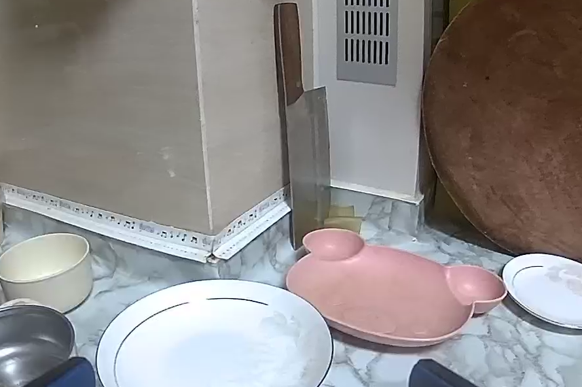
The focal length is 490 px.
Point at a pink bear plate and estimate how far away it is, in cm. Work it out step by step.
Pixel: (389, 297)
Endpoints: (291, 267), (471, 316)
Size in pixels = √((471 − 291)² + (316 − 267)²) = 187 px
Real size ≈ 19.6 cm
Depth = focal length × real size ÷ size in pixels = 490 × 19.6 ÷ 187 = 51.4 cm
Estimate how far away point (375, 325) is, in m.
0.470
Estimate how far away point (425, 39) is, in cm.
52.3
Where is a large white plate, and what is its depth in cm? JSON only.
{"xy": [216, 356], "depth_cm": 43.3}
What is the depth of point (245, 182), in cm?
52.7
